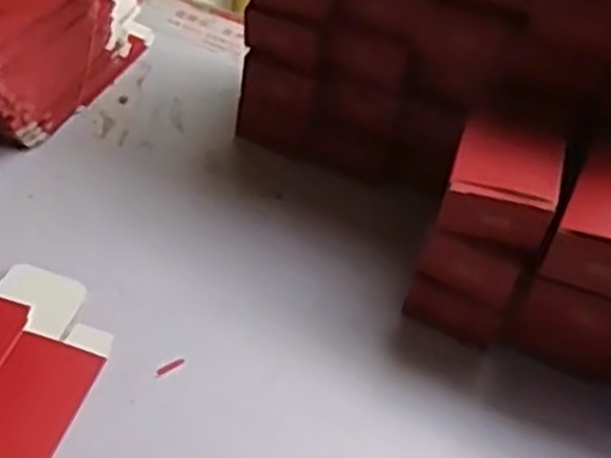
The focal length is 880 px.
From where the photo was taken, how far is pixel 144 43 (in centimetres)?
68.3

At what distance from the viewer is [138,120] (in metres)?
0.624

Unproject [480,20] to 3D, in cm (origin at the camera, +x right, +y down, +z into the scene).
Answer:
(9.2, -11.1, 51.9)

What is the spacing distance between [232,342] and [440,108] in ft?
0.622

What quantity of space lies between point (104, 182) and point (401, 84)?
19.3cm

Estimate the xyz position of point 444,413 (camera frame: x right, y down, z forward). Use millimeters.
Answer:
(73, 99, 477)

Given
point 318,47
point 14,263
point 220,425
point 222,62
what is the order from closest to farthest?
point 220,425
point 14,263
point 318,47
point 222,62

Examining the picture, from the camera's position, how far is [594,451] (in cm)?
46.9

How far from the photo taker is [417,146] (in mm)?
567

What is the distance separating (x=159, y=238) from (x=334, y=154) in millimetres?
131

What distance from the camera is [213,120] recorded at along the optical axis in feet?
2.080

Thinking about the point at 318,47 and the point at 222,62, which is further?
the point at 222,62

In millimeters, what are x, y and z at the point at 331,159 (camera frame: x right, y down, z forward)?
(15, -44, 593)

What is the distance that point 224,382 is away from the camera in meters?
0.464

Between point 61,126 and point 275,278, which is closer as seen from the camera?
point 275,278

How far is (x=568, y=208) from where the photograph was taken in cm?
45.6

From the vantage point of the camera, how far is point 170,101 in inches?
25.37

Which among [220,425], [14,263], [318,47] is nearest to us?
[220,425]

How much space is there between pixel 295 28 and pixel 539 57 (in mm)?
147

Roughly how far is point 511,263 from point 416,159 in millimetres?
118

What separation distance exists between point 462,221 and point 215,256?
0.479 feet

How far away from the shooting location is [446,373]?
0.496 meters

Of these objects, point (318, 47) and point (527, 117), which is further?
point (318, 47)
